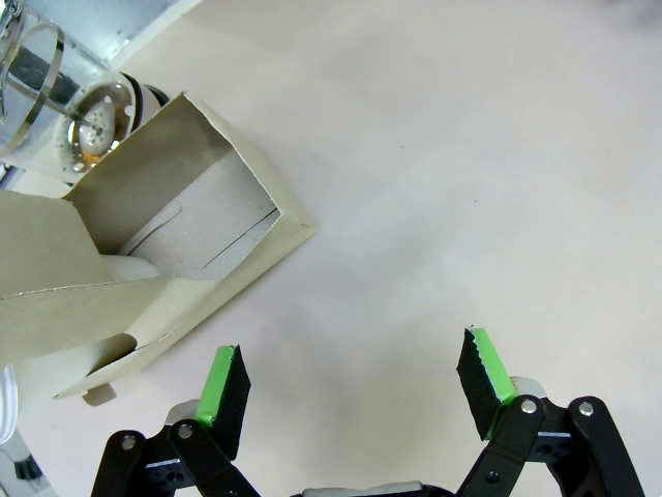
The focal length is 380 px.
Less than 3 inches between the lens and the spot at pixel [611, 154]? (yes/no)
no
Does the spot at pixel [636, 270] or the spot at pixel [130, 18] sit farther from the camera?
spot at pixel [130, 18]
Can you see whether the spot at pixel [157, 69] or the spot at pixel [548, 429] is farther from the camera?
spot at pixel [157, 69]
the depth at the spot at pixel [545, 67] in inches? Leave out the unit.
8.9
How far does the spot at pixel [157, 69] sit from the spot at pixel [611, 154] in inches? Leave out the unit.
14.5
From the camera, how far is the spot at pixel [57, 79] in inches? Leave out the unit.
5.2
